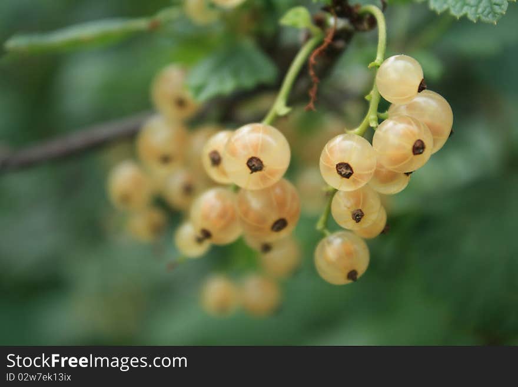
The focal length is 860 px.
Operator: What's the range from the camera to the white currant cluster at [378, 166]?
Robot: 11.6 cm from the camera.
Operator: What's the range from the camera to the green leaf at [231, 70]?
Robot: 16.0 cm from the camera.
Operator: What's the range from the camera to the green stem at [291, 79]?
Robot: 12.7 cm from the camera.
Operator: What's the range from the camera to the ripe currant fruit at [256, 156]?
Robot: 11.9 cm from the camera.
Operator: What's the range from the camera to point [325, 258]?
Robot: 12.6 cm from the camera.
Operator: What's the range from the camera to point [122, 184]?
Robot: 18.2 cm from the camera.
